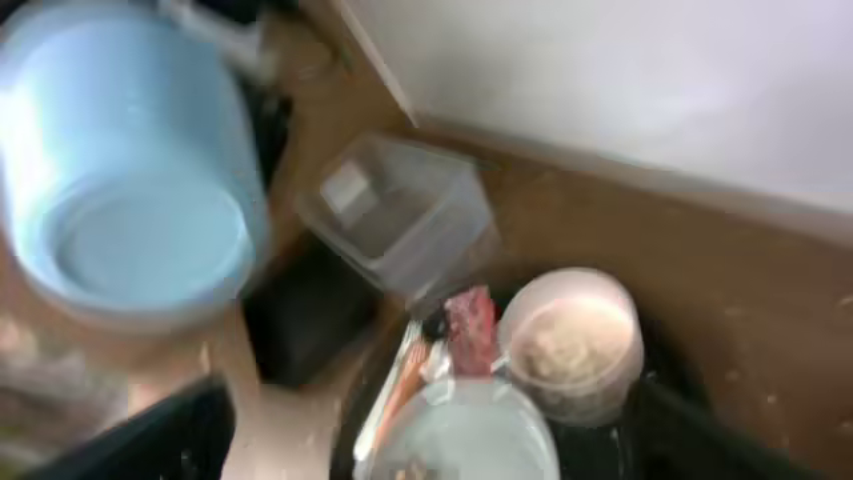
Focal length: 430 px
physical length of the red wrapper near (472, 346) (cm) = 9.9
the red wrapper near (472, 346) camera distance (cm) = 48.2
